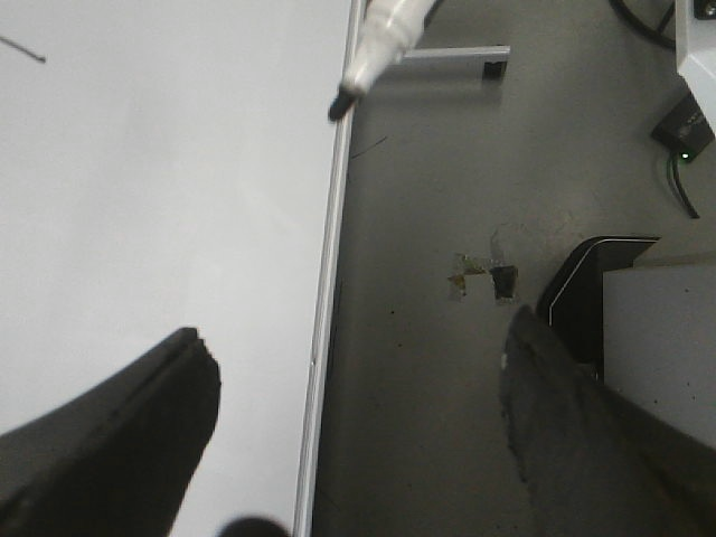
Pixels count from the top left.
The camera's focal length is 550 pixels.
Find the difference in distance from the camera, pixel column 407, row 481 versus pixel column 550, row 384.
93.8 centimeters
Guess how far pixel column 527, row 441 is from the lens.
10.3 centimeters
Depth estimate for pixel column 319, row 36, please.
48.1 centimeters
Please tell me whether pixel column 327, row 324 or pixel column 656, row 175 is farther from the camera.
Pixel column 656, row 175
So how far away from us is pixel column 62, row 139 in this picture?
33.1 centimeters
Tell me how far it is between pixel column 319, row 36 and pixel column 62, row 139.
23.9 centimeters
